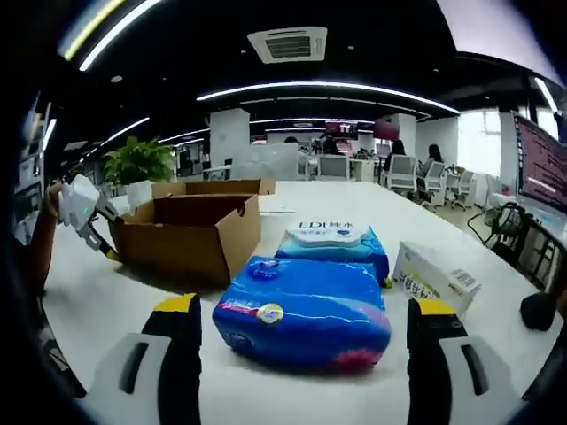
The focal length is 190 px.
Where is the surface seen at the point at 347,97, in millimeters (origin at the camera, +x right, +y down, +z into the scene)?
(1271, -2941, 3822)

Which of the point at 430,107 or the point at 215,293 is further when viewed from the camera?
the point at 430,107

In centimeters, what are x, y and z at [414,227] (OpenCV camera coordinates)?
(28.7, 2.9, 39.0)

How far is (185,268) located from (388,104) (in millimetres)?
5214

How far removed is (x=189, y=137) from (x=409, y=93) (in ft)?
19.445

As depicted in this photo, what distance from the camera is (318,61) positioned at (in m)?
2.347

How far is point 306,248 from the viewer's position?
0.215m

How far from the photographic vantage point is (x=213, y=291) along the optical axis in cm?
21.7

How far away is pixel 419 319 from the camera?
2.74 inches

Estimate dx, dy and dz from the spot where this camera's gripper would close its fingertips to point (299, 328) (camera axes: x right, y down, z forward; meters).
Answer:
(-0.010, 0.021, -0.018)

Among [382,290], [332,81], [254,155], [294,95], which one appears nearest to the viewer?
[382,290]

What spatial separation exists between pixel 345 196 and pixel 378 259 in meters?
0.541

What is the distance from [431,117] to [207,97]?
589.1 centimetres

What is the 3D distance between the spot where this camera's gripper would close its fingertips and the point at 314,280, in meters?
0.027

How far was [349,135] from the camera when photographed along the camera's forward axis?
10.927 ft

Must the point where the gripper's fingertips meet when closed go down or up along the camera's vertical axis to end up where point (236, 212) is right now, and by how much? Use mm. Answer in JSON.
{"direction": "up", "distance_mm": 60}

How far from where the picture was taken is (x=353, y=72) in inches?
102.38

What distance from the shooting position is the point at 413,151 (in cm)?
441.3

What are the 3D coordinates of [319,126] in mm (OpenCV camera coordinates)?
(589, -2315, 4365)

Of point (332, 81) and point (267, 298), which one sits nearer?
point (267, 298)

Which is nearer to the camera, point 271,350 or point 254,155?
point 271,350

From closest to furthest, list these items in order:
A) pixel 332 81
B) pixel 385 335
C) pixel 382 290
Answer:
pixel 385 335
pixel 382 290
pixel 332 81

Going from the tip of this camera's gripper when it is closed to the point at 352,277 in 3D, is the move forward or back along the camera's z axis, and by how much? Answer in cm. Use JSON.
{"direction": "forward", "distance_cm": 2.8}

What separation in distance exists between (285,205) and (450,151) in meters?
5.122

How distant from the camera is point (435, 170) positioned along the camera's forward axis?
2532 millimetres

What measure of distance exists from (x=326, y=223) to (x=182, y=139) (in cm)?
588.0

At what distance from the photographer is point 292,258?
0.208 meters
